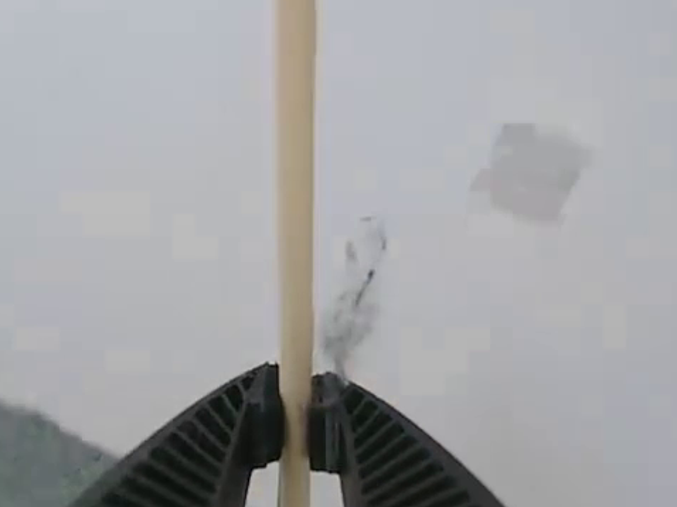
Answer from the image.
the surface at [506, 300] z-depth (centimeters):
42.5
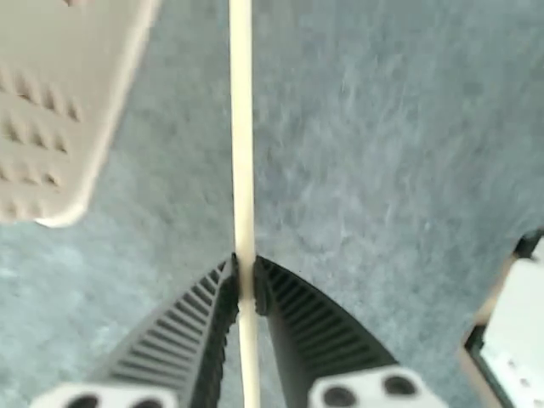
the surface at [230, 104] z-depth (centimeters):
20.4
